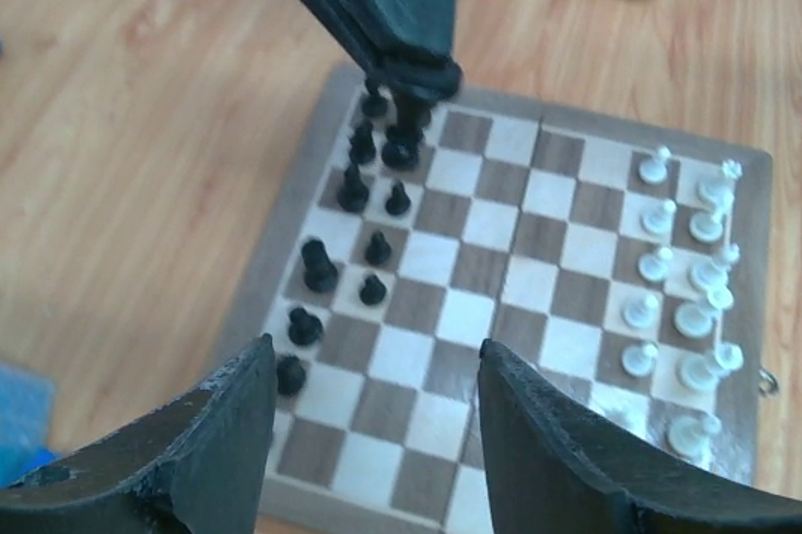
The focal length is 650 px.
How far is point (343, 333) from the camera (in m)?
0.36
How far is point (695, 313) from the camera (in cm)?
35.4
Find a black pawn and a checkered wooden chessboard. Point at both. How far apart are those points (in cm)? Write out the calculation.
Black pawn: pixel (378, 250), depth: about 37.2 cm
Checkered wooden chessboard: pixel (519, 238), depth: about 38.0 cm
Difference across the image: about 8.3 cm
Depth difference = 38.0 - 37.2 = 0.8 cm
Straight-line distance = sqrt(difference across the image^2 + depth difference^2) = sqrt(8.3^2 + 0.8^2) = 8.3 cm
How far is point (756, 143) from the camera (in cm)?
43.4
